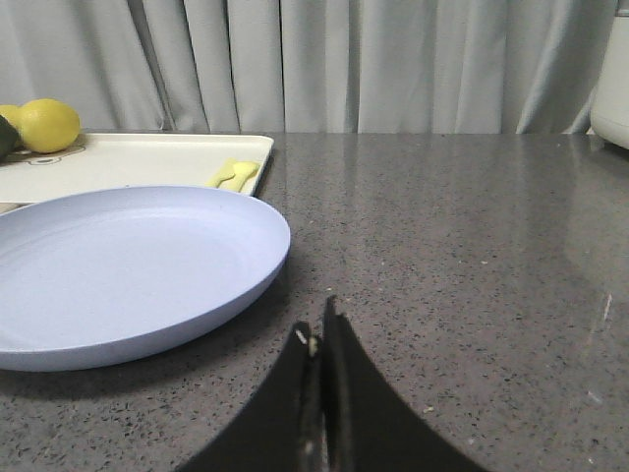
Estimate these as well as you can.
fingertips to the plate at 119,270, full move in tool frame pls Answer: Using the gripper's own axes, the move from the fingertips to the plate at 119,270 is 14.1 centimeters to the left, 8.1 centimeters down and 21.3 centimeters forward.
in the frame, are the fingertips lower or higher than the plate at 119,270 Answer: In the frame, the fingertips appear lower than the plate at 119,270.
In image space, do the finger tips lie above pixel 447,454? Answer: Yes.
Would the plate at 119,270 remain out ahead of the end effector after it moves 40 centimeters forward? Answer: No
